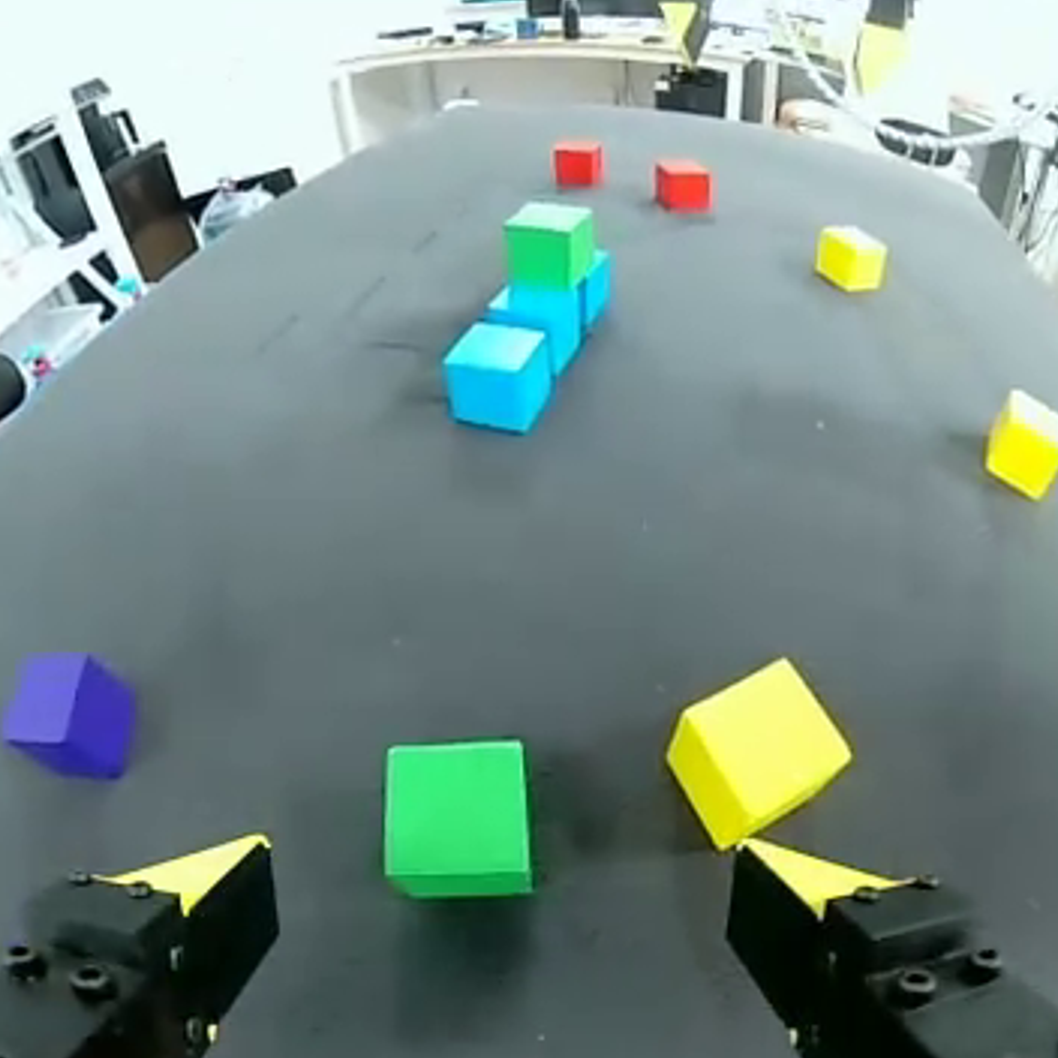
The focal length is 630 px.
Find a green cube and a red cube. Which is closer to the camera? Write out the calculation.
Green cube: at (455, 798), depth ≈ 13.3 cm
Red cube: at (683, 184), depth ≈ 34.9 cm
Compare the depths: 13.3 < 34.9
Answer: green cube
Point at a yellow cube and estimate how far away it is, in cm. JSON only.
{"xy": [755, 746], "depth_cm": 13.0}
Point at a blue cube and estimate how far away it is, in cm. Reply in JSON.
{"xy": [494, 365], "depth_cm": 21.7}
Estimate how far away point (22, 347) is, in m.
1.194
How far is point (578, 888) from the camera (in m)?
0.145
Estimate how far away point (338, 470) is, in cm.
23.7
